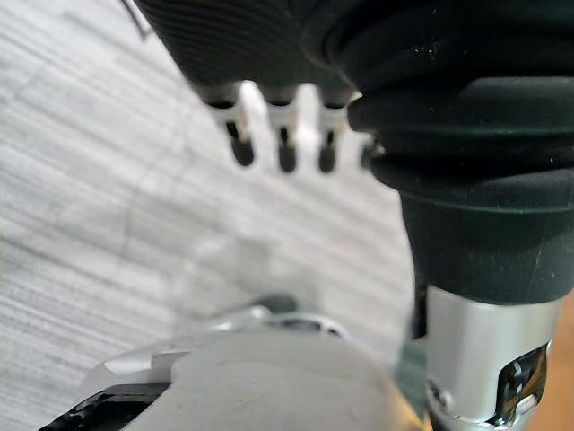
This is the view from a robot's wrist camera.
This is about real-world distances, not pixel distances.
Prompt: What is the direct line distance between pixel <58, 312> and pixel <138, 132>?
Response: 13.7 inches.

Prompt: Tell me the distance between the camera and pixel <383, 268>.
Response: 26.7 inches.

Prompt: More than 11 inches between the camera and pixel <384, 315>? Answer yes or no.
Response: Yes.

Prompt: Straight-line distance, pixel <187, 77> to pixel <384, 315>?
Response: 26.0 inches.

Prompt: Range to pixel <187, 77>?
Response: 3.9 inches.

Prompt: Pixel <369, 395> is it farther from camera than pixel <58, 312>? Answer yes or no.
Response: No.

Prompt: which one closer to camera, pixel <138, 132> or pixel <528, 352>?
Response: Pixel <528, 352>.

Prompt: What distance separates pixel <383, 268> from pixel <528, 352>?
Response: 25.2 inches.

